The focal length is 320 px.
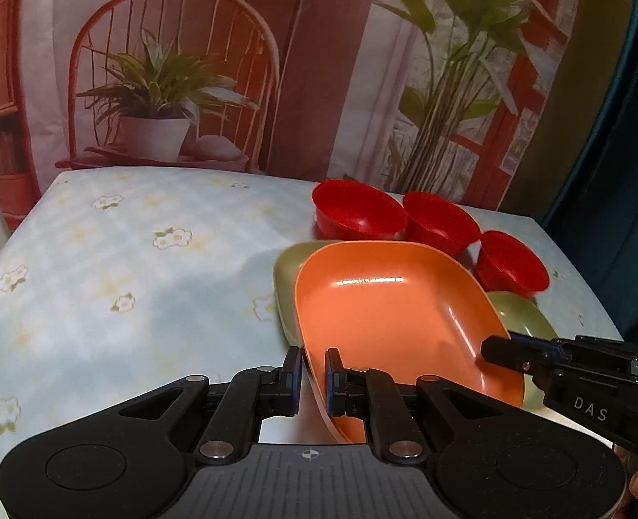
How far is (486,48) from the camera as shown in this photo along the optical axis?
410 mm

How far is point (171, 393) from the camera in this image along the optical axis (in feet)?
0.26

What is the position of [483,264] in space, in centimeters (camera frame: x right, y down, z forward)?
(20.0, 0.4, 35.3)

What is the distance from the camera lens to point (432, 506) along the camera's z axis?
0.131ft

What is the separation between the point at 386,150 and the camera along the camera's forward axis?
1.830ft

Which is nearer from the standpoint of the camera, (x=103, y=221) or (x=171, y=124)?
(x=103, y=221)

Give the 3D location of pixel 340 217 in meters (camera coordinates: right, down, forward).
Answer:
(0.027, -0.053, 0.406)

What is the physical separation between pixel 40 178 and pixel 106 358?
580 mm

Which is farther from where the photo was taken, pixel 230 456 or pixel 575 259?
pixel 575 259

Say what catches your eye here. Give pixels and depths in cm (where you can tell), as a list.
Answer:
- green plate (289,267)
- orange plate (385,301)
- floral tablecloth (102,262): 28.1 cm

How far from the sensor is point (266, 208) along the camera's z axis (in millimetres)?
411

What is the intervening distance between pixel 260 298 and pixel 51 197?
365mm

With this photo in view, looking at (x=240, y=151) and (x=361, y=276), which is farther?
(x=240, y=151)

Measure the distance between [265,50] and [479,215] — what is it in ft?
1.56

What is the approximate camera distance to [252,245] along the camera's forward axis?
1.145ft

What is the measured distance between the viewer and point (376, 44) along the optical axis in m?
0.42

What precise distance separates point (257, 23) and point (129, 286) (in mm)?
414

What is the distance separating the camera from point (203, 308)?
0.27 metres
